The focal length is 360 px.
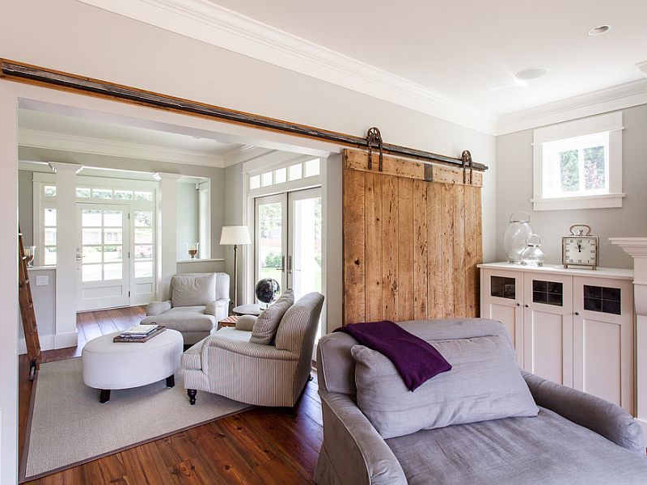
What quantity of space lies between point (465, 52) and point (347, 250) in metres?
1.60

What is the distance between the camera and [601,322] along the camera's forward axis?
267cm

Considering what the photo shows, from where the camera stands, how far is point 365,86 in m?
2.77

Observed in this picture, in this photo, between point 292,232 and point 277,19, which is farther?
point 292,232

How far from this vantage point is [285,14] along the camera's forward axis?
2061 millimetres

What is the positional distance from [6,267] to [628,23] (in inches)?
138

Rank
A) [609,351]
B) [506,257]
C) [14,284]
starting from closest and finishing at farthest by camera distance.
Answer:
1. [14,284]
2. [609,351]
3. [506,257]

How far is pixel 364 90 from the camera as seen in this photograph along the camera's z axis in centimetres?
277

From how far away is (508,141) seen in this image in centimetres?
373

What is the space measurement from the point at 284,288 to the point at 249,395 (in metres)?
1.95

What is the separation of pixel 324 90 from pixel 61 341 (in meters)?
4.51

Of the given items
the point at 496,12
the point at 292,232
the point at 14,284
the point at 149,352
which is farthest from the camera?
the point at 292,232

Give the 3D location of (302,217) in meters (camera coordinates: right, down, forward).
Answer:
(-0.25, -0.31, 4.39)

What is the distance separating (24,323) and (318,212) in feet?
10.2

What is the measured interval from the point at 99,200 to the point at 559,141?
23.3 feet

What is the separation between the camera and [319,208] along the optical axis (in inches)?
162

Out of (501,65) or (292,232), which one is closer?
(501,65)

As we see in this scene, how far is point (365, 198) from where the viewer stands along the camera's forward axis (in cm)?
271

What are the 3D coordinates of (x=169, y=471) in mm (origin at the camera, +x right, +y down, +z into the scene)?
(-923, 1376, 2179)

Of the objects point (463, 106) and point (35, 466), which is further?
point (463, 106)

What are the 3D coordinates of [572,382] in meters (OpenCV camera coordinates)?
(1.98, 1.11, 2.80)

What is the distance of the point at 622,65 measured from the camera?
257 centimetres

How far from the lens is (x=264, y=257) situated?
5223 mm
